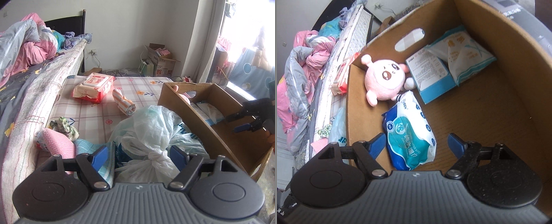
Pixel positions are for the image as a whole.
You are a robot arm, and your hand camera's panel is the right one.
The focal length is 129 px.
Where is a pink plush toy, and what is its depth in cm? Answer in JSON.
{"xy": [383, 81], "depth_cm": 24.5}
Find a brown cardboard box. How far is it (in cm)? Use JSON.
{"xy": [491, 103], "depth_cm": 19.0}
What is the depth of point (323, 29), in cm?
97.1
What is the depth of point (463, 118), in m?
0.212
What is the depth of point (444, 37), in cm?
24.4
